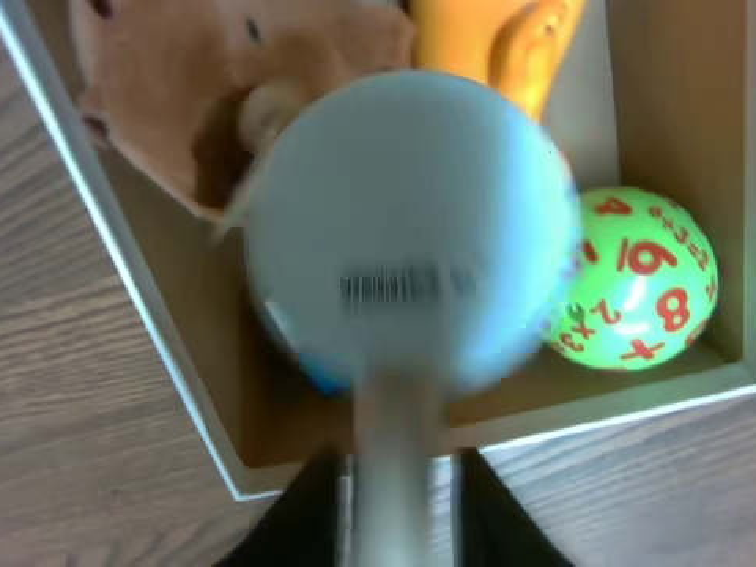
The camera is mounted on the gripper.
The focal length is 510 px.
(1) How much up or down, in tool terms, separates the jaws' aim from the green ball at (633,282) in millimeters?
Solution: Up by 5mm
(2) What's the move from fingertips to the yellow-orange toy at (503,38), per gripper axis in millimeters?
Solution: Right by 31mm, up by 72mm, forward by 100mm
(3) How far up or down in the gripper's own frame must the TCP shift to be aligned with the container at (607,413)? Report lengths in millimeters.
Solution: Down by 40mm
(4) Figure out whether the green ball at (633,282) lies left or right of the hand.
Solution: Right
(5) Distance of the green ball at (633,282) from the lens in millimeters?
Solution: About 153mm
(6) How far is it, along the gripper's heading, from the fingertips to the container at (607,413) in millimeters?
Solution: About 62mm
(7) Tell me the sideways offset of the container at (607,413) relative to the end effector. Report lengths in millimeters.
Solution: Right by 68mm
